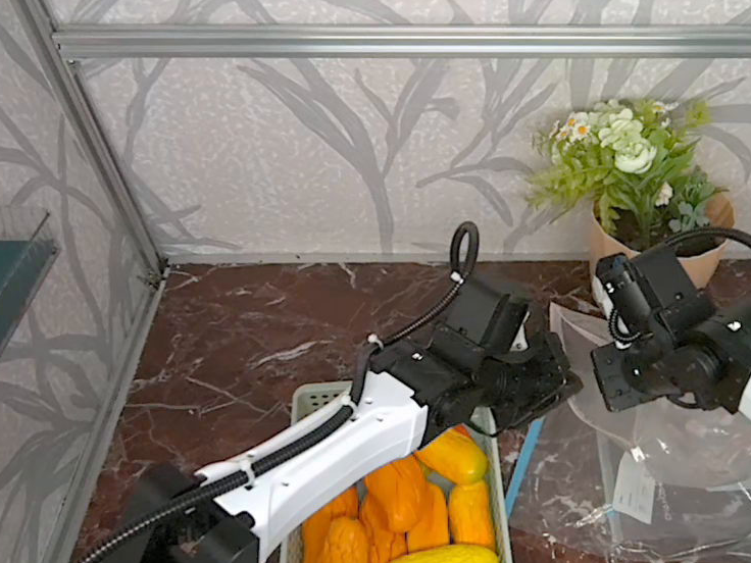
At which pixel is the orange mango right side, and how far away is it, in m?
(471, 502), 0.907 m
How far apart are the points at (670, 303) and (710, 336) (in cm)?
6.4
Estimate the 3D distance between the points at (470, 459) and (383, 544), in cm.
14.1
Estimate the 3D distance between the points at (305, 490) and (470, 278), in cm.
24.5
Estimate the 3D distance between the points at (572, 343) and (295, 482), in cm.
41.9
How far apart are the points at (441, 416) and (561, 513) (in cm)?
39.4
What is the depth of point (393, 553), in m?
0.859
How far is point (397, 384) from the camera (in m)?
0.602
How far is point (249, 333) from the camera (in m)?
1.141
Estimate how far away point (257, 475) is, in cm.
49.1
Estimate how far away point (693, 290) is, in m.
0.622
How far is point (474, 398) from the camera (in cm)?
64.0
